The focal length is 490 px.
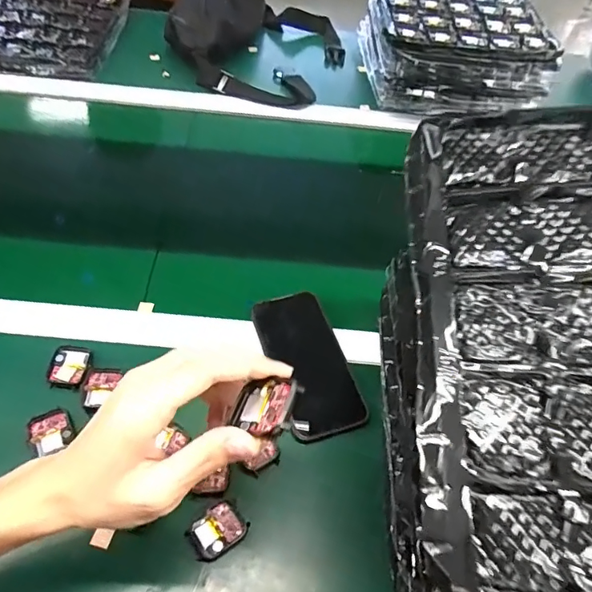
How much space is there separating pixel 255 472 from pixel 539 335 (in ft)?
0.923

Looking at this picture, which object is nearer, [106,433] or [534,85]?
[106,433]

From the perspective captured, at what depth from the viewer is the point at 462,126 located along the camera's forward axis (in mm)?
330

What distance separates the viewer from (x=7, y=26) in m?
0.854

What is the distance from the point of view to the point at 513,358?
26.2 cm

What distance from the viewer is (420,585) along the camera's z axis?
0.347 metres

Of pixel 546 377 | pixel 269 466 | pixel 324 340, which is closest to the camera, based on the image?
pixel 546 377

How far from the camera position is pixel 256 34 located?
0.964 m

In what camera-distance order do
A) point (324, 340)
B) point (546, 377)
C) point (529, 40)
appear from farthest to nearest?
point (529, 40) > point (324, 340) > point (546, 377)

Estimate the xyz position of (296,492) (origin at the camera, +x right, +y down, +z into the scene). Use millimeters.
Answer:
(1, 184, 454)

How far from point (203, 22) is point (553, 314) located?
758mm

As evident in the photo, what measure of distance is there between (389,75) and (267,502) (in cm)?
66.7

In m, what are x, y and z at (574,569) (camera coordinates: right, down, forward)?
(0.127, 0.125, 0.224)

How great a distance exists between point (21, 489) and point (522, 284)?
0.317 meters

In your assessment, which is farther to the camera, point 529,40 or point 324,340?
point 529,40

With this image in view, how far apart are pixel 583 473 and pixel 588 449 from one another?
0.49 inches

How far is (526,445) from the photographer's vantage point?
0.807ft

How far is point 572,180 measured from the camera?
306mm

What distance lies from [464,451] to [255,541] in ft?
0.866

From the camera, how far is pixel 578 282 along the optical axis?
0.895 feet

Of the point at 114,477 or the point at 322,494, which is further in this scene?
the point at 322,494

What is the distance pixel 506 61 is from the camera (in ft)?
2.497

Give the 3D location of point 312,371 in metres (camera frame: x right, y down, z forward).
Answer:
(0.016, 0.077, 0.499)
